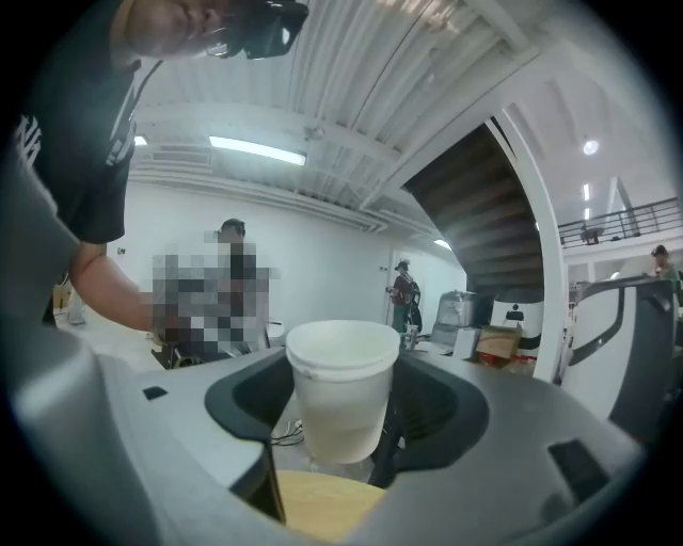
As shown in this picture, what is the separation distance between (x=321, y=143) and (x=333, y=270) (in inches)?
79.54

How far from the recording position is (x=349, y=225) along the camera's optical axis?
3170 millimetres

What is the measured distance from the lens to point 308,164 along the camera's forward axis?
191.2cm

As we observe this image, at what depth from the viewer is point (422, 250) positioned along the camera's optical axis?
3693 mm

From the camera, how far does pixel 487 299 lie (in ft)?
5.105

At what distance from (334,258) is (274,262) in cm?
107.0

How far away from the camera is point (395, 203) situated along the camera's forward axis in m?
2.502

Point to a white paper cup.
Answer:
(342, 353)

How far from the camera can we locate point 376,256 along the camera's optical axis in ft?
10.814

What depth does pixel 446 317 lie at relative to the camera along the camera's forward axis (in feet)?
5.706

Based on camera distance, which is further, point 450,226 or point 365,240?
point 365,240

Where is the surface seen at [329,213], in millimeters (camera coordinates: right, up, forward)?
(-190, 1096, 2896)

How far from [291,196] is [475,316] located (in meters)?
2.992

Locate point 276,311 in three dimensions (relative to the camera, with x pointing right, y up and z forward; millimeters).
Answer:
(-1055, -648, 2628)

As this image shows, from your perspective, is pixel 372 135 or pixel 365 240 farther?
pixel 365 240

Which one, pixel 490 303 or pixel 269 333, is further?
pixel 269 333

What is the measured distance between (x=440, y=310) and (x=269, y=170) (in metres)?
3.238

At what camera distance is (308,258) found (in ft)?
9.436
